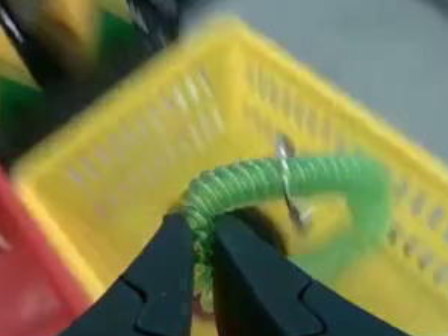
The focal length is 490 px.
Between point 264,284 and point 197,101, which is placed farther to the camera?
point 197,101

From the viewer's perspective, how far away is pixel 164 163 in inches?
8.61

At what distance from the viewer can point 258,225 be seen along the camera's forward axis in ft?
0.686

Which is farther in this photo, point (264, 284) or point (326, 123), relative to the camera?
point (326, 123)

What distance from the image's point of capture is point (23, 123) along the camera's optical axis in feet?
0.681

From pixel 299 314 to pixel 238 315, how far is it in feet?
0.061

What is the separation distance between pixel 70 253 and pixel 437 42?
39.5cm

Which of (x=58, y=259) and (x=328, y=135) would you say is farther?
(x=328, y=135)

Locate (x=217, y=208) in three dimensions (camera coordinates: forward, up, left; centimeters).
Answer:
(11.9, -1.0, 0.2)

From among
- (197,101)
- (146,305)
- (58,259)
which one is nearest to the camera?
(146,305)

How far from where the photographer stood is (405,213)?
19.4 centimetres

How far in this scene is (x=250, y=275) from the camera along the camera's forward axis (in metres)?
0.079

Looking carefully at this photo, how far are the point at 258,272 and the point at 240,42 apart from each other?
145mm

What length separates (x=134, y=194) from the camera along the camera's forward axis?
0.216m

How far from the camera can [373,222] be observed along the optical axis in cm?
13.7

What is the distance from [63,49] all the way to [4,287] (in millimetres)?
115

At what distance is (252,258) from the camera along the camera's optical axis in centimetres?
8.5

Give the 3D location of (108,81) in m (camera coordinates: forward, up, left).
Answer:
(0.220, 0.040, 0.053)

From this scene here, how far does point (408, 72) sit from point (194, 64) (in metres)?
0.289

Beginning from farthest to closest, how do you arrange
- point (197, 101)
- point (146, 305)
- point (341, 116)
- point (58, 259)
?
point (197, 101) → point (341, 116) → point (58, 259) → point (146, 305)

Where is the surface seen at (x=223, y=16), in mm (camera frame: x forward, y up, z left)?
(483, 148, 2)

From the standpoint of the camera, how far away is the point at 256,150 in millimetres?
240

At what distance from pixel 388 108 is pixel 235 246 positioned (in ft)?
1.170
